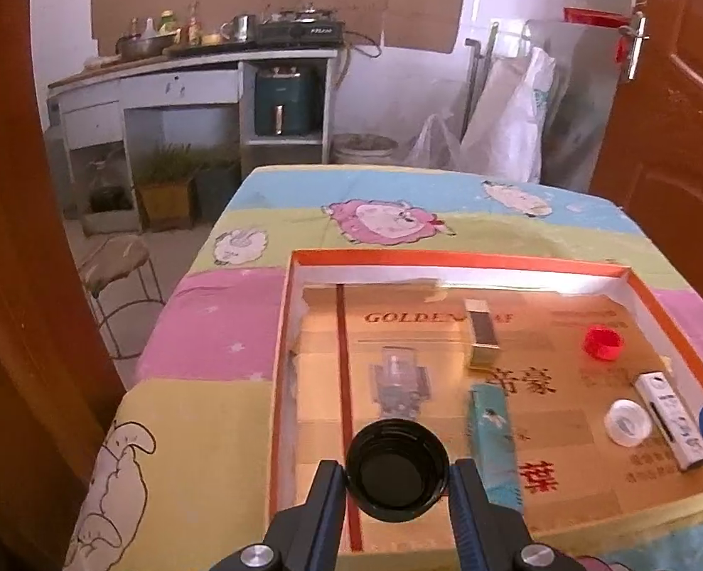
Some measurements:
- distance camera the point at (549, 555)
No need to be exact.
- Roughly 6 centimeters.
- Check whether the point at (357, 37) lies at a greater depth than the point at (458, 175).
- Yes.
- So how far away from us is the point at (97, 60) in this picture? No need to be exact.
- Roughly 151 centimeters.
